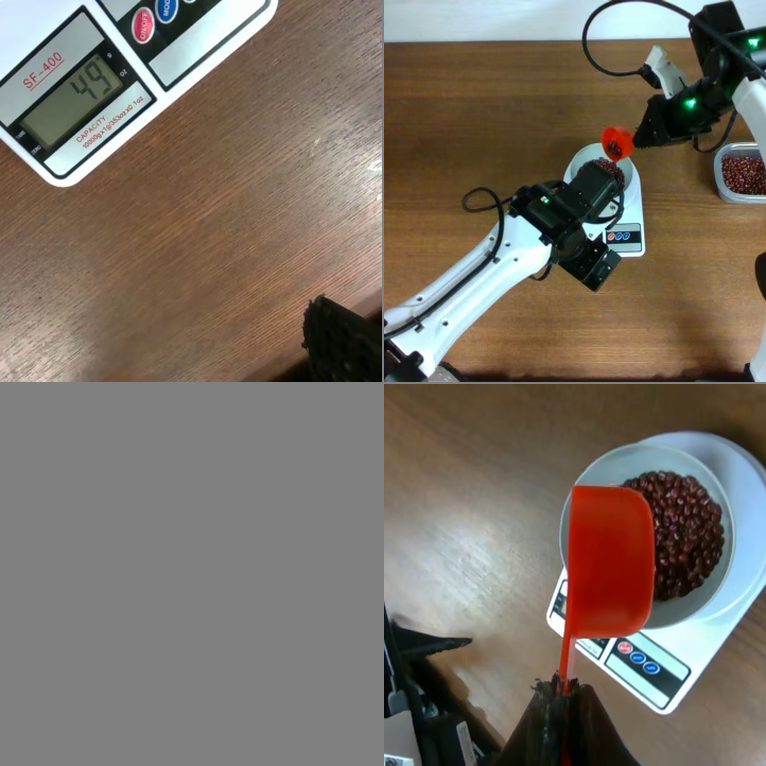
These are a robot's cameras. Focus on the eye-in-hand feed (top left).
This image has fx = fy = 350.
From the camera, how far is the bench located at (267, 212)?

22.7 cm.

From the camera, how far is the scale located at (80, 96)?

16.6 cm.

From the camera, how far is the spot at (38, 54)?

15.4 cm.

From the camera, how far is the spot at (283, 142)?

21.5 cm.

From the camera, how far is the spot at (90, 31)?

15.7 cm.

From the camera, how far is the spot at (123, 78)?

16.9 cm.

